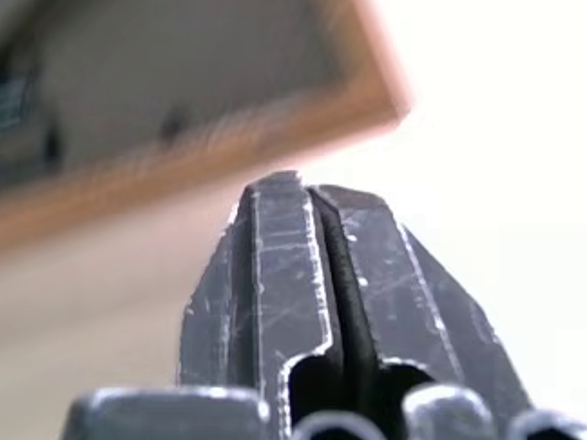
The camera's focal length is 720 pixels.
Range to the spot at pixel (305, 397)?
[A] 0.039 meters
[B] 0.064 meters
B
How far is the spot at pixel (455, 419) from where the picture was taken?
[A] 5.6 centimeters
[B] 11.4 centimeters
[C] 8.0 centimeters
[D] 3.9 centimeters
A
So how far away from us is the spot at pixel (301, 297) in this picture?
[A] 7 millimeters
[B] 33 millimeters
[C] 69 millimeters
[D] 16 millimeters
C
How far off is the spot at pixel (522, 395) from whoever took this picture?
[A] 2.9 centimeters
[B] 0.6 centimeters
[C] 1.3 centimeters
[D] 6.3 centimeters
D
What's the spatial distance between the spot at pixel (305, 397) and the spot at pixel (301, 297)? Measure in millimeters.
10 millimeters.
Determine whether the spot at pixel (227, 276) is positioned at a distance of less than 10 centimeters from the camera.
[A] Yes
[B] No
A
